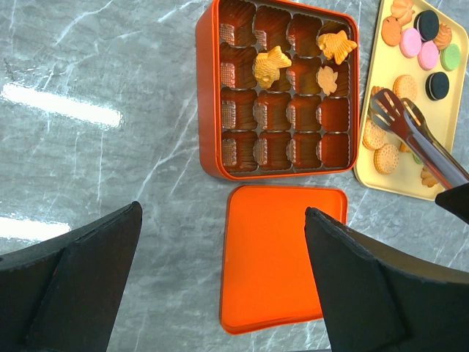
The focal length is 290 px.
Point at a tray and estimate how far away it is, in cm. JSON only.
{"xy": [237, 29], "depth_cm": 32.2}
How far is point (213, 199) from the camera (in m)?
0.338
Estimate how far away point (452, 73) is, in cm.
50.5
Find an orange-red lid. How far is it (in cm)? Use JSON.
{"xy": [269, 291], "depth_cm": 37.6}
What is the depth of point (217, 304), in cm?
34.9
